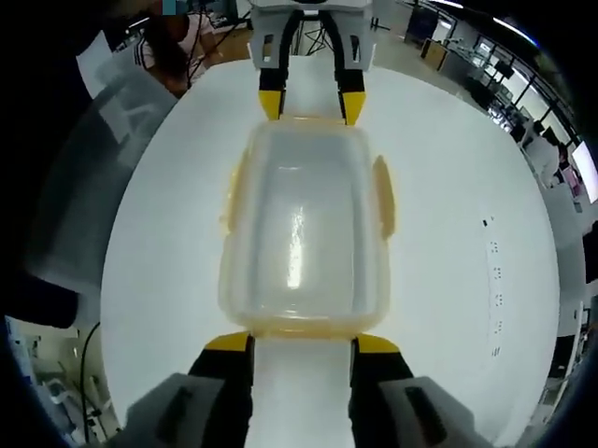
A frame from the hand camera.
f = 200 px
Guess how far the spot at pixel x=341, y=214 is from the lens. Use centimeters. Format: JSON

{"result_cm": 19.8}

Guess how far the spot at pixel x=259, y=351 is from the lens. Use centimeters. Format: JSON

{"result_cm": 16.3}

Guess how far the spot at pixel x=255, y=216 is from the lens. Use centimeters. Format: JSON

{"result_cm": 19.6}

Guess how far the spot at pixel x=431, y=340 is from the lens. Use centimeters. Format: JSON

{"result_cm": 16.5}

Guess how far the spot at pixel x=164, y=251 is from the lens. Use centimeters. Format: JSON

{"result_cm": 19.2}

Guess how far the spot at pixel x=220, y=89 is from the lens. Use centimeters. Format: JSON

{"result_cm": 30.4}

